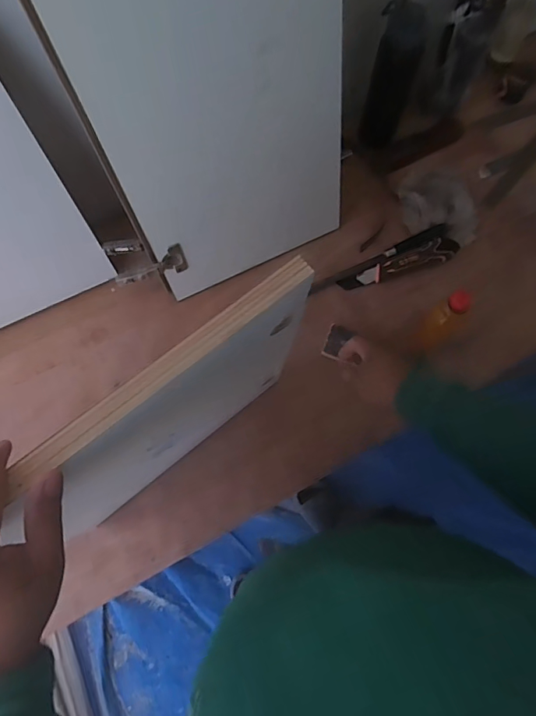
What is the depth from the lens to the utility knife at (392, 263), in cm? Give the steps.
Edge pixels: (337, 285), (458, 244)
Real span across the view ≈ 24.4 cm
Apparent span = √((458 - 337)² + (285 - 244)²) = 128 px
Focal length ≈ 460 px
Depth = focal length · real span / apparent span = 460 · 24.4 / 128 = 87.7 cm
